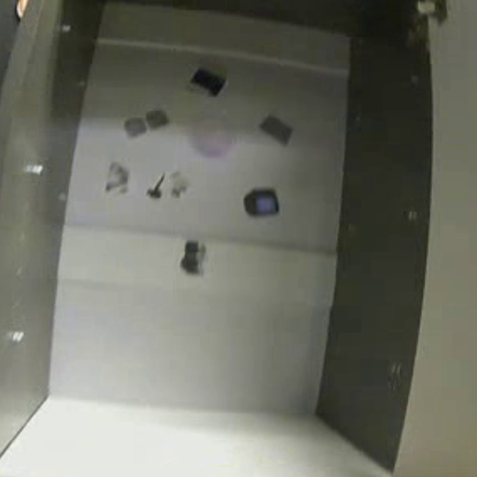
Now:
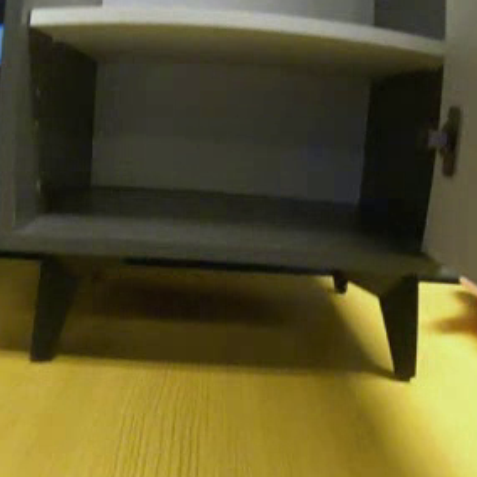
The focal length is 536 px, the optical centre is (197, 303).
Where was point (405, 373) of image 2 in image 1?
out of view
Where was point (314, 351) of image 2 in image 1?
out of view
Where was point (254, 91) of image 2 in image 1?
hidden
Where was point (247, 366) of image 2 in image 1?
out of view
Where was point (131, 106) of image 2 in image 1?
hidden
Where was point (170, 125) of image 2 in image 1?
out of view
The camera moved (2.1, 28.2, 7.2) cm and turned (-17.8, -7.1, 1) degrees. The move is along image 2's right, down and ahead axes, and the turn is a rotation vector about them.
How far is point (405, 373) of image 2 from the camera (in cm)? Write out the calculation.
Same point in image 1: out of view, so can't triangulate
Depth ≈ 46.3 cm
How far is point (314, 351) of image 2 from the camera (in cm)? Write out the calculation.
Same point in image 1: out of view, so can't triangulate
Depth ≈ 51.5 cm
